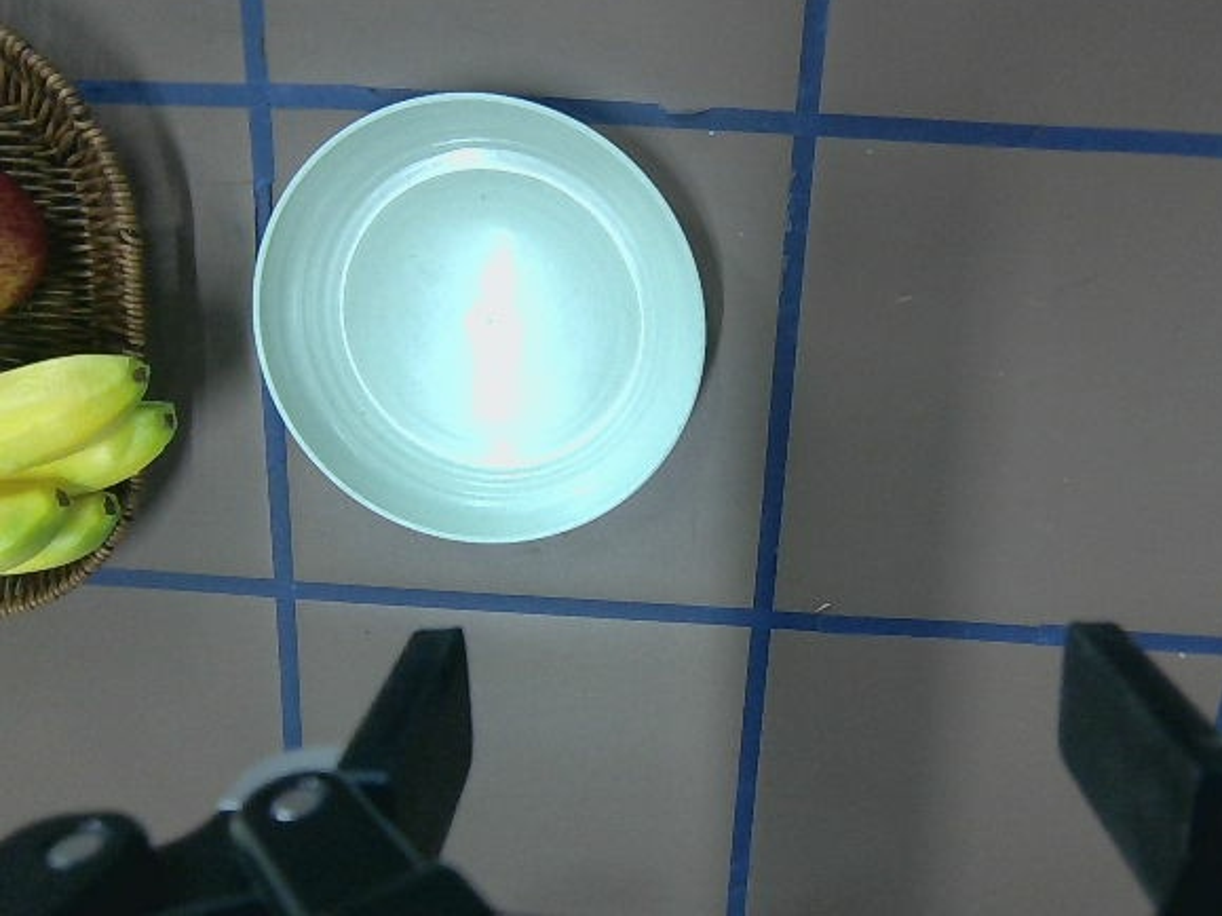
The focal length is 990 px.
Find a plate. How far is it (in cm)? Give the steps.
Location: (480, 298)
Opposite edges: (254, 317), (703, 317)
Size in the image = 703 - 254 = 449 px
True size ≈ 19.7 cm
Distance = focal length * true size / size in the image = 990 * 19.7 / 449 = 43.4 cm
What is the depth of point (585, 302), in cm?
44.7
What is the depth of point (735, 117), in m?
0.429
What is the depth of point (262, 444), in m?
0.476
